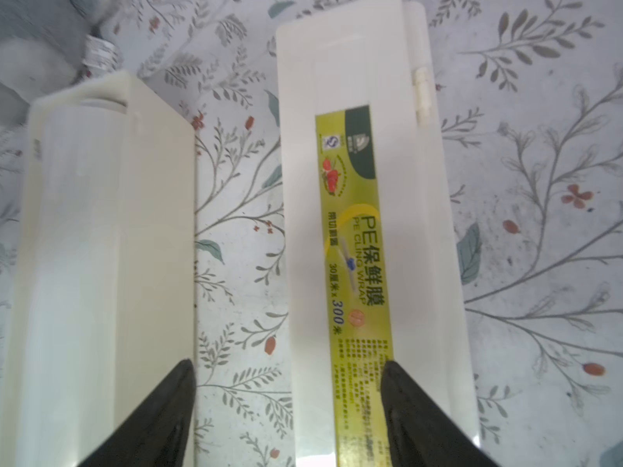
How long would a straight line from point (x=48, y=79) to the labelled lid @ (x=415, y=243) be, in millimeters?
I'd say 339 millimeters.
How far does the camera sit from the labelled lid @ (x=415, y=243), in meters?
Estimated at 0.134 meters.
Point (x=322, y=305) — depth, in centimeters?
Maybe 13.8 centimeters.
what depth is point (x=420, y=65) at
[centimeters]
Around 15.1 centimeters.
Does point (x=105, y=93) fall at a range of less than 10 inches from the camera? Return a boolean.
true
